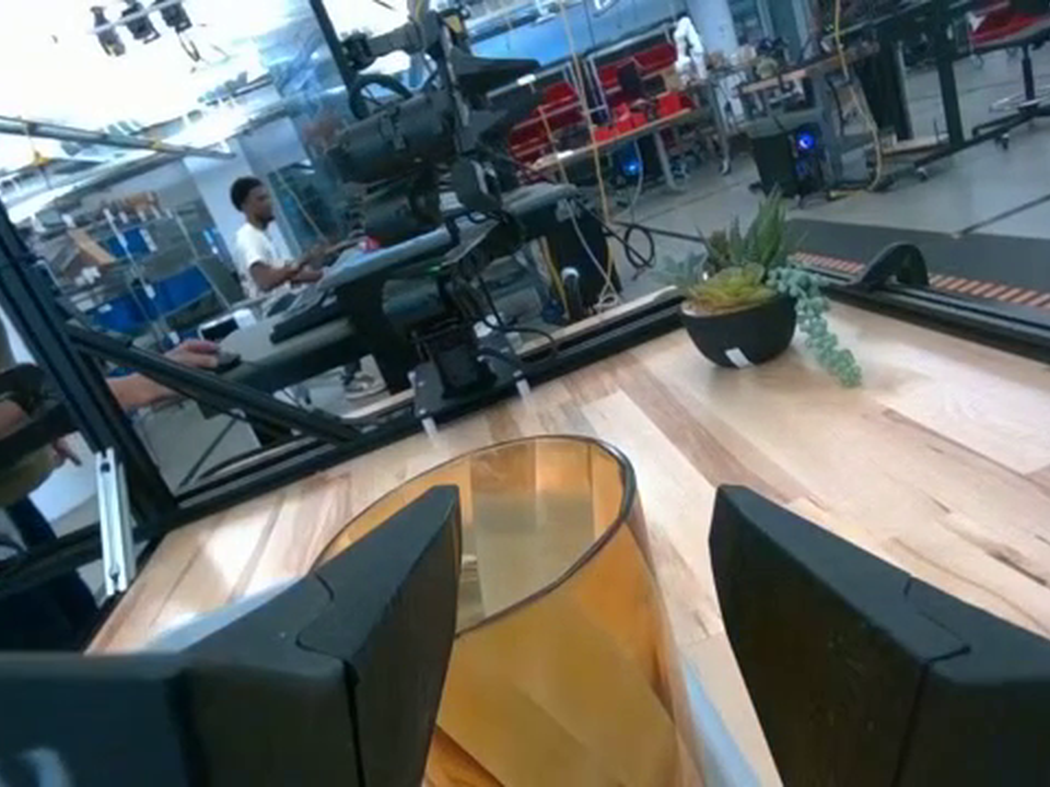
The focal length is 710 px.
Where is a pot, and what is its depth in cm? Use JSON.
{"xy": [742, 337], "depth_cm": 60.2}
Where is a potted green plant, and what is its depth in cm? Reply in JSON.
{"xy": [757, 298], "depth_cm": 58.8}
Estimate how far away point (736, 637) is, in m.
0.09
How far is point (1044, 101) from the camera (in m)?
4.37
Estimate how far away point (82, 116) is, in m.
4.06
